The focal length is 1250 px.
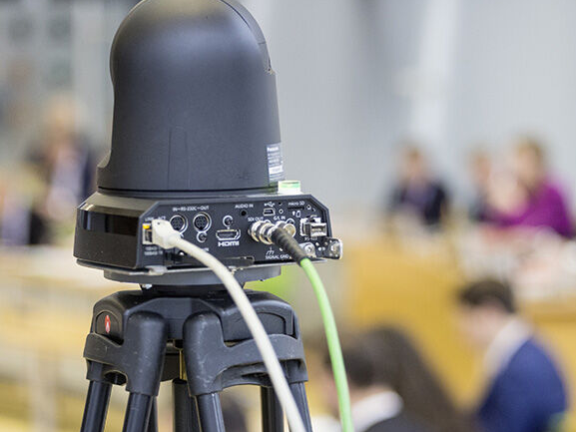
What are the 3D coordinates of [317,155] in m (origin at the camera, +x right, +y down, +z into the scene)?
(0.31, -0.63, 13.01)

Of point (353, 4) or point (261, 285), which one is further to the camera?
point (353, 4)

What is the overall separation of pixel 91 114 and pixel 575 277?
23.1ft

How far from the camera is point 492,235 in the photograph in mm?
8712

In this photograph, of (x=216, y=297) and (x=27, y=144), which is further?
(x=27, y=144)

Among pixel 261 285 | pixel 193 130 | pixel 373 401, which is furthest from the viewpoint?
pixel 261 285

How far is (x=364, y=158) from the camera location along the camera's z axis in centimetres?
1308

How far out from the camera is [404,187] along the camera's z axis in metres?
10.9

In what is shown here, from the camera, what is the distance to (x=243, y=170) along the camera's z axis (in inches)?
45.0

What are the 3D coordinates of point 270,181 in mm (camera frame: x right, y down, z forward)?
(-17, -32, 1163)

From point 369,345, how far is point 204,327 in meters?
2.76

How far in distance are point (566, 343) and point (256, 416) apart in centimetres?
153

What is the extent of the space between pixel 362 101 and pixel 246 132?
12.0 m

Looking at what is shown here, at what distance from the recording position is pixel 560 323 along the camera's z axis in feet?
19.7

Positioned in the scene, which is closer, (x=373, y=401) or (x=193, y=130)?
(x=193, y=130)

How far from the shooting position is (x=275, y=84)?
118 cm

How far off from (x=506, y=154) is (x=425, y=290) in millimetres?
4631

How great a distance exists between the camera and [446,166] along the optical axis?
12904 mm

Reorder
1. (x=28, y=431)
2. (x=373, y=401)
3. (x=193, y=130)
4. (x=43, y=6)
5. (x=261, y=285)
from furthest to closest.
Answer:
1. (x=43, y=6)
2. (x=28, y=431)
3. (x=261, y=285)
4. (x=373, y=401)
5. (x=193, y=130)

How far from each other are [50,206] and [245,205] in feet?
25.2

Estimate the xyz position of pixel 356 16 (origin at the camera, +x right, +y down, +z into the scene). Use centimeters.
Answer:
(72, -208, 1309)

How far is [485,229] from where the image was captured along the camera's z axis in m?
9.29

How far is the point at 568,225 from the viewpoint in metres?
8.88
